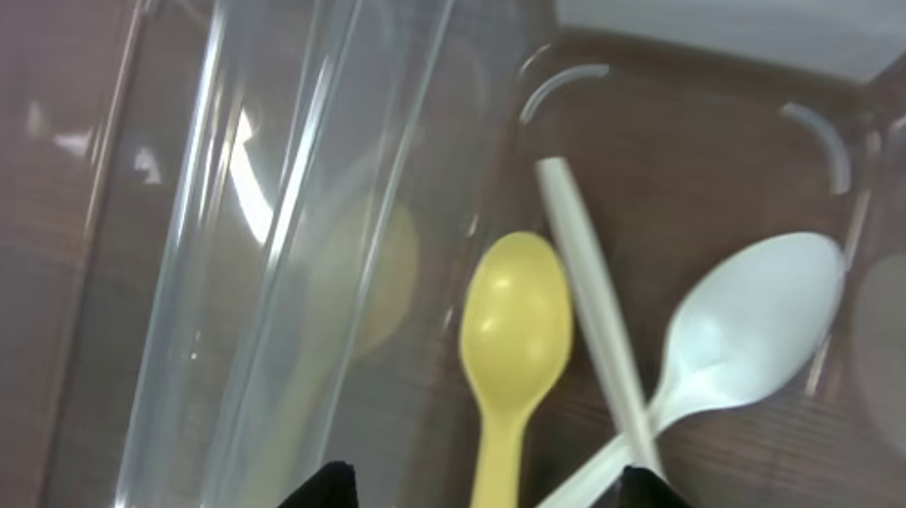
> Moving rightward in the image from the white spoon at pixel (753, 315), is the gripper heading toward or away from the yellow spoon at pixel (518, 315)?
away from
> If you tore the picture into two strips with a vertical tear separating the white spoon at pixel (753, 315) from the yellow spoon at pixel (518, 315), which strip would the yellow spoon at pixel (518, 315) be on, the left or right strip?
left
